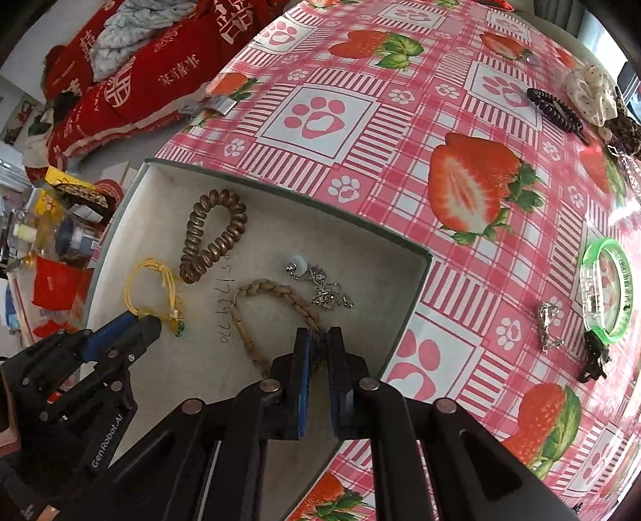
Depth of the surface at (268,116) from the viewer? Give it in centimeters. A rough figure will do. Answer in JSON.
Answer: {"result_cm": 18}
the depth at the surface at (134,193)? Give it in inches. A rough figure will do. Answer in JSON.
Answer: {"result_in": 6}
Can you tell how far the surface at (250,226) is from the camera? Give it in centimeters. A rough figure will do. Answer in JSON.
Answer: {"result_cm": 15}
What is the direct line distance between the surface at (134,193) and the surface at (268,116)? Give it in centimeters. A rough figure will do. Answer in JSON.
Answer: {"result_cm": 12}
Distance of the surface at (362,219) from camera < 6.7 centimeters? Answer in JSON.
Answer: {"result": false}
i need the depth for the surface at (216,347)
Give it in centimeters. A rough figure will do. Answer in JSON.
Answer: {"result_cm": 14}
